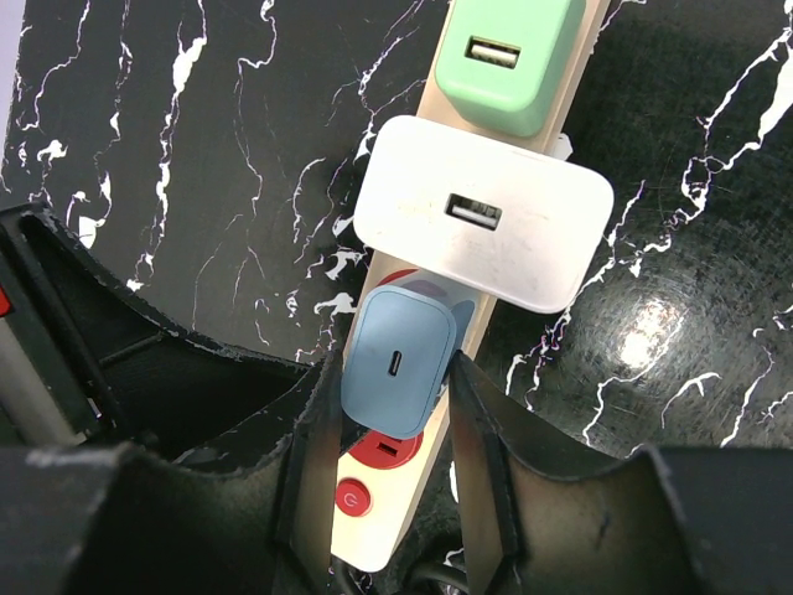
Q: If the gripper wants to steer clear of the green adapter at (507, 56), which way should it move laterally?
A: left
Q: To get to the green adapter at (507, 56), does the white adapter at (483, 217) need to travel up or down in the frame?
A: up
Q: If the pale blue plug at (397, 360) had to go to where the white adapter at (483, 217) is, what would the move be in the camera's left/right, up/down and forward/back directions? [mm]
A: 19 right / 35 up / 26 back
Q: moving the gripper 21 millimeters forward: do the fingertips end up past the green adapter at (507, 56)? Reply YES or NO.
A: NO.
